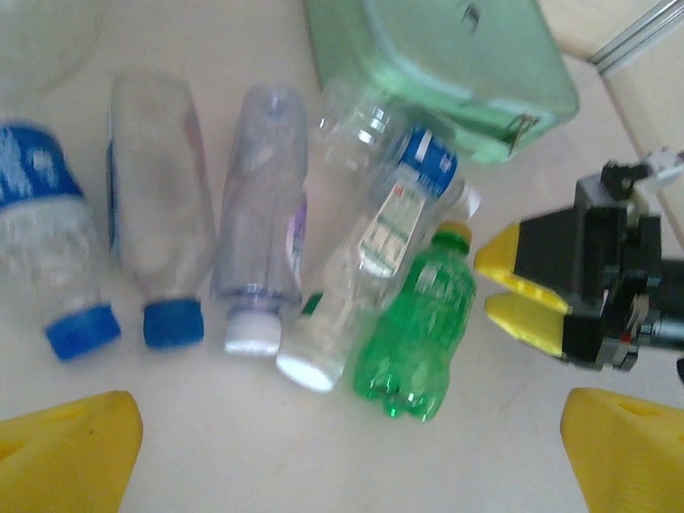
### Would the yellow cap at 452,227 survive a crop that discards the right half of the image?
No

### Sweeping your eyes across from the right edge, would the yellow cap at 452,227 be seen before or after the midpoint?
Before

